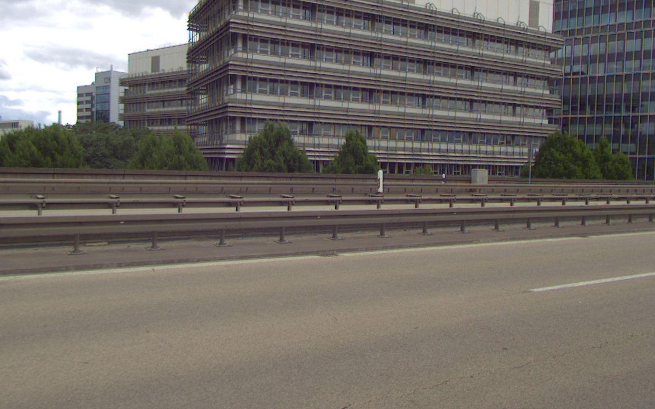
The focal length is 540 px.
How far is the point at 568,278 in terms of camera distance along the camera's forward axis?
8.28 m

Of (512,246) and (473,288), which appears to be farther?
(512,246)

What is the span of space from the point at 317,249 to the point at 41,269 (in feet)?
16.0

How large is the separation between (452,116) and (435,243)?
2494 inches

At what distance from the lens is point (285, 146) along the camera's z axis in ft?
125

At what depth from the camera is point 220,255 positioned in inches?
358

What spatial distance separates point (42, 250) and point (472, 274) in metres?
6.73

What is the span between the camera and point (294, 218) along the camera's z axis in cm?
1065

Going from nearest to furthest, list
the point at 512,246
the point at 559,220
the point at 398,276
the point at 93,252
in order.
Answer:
the point at 398,276 → the point at 93,252 → the point at 512,246 → the point at 559,220

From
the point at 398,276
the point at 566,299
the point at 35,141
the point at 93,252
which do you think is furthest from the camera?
the point at 35,141

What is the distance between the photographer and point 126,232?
9.79m

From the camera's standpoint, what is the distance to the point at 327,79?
202ft

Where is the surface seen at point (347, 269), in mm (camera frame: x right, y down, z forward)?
(281, 939, 8225)

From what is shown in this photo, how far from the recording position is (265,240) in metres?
10.4

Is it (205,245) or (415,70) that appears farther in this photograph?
(415,70)

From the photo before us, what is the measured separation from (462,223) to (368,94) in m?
53.3

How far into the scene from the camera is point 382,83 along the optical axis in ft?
216

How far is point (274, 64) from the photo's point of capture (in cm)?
5747

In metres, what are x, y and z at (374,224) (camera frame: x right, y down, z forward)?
(1.12, 0.46, 13.31)

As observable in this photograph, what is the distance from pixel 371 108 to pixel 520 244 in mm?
54560

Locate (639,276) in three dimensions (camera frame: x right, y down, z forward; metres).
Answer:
(4.64, 1.02, 8.61)

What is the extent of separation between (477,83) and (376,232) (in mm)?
66892
